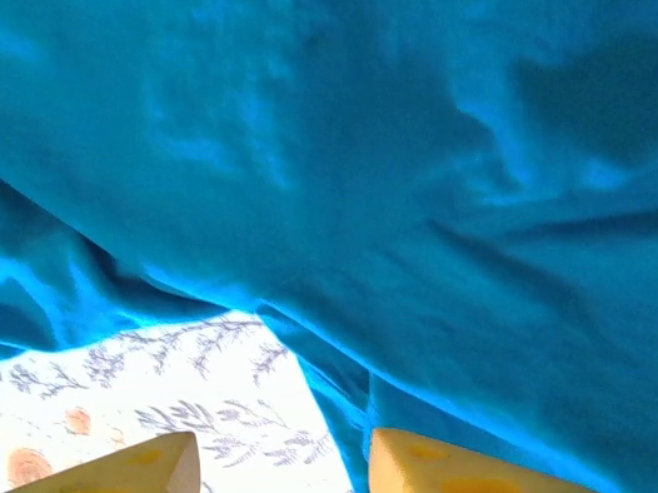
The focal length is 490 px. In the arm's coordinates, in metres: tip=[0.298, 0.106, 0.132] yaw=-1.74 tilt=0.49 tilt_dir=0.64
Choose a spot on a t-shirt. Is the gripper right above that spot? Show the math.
T-shirt: pixel (288, 157)
Spot straight below the gripper: (376, 333)
Gap right in the image ≈ -0.038 m
Gap up in the image ≈ 0.069 m
Image right, in the arm's axes = (cos(yaw), sin(yaw)) = (cos(-1.74), sin(-1.74)) = (-0.168, -0.986)
Image up, in the arm's axes = (-sin(yaw), cos(yaw)) = (0.986, -0.168)
Move = gap right × image right + gap up × image up = -0.038 × (-0.168, -0.986) + 0.069 × (0.986, -0.168) = (0.074, 0.026) m
New position = tip + move = (0.298, 0.106) + (0.074, 0.026) = (0.372, 0.132) m
Distance to move = √(0.074² + 0.026²) = 0.078 m
Lined up (within 0.02 m)? 0.078 ≥ 0.02, so no
